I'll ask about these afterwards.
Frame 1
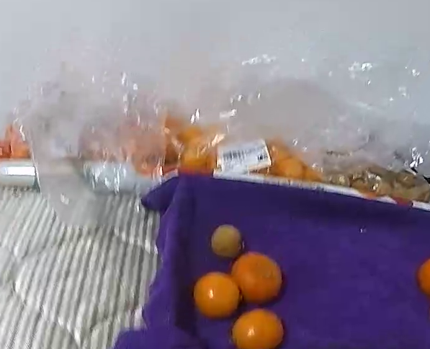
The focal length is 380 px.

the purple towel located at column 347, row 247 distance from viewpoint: 369 mm
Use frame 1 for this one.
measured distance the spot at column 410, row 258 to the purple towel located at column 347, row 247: 75 mm
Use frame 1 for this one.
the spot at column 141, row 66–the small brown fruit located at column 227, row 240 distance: 275 mm
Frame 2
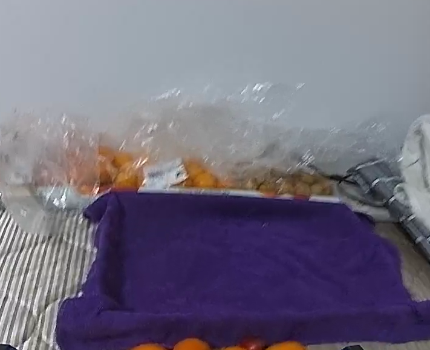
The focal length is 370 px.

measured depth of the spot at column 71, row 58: 529 mm
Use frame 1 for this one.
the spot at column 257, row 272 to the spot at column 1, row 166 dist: 304 mm
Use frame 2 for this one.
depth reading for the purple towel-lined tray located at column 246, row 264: 418 mm
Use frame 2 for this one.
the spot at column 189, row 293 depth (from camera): 365 mm
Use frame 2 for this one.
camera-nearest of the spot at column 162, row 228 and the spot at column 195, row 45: the spot at column 162, row 228
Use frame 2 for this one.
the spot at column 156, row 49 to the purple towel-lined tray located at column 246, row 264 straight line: 350 mm
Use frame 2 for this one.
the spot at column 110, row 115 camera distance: 560 mm
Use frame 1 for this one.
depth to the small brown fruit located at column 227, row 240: 323 mm
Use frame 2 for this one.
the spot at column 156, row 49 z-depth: 553 mm
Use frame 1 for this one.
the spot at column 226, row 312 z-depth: 266 mm
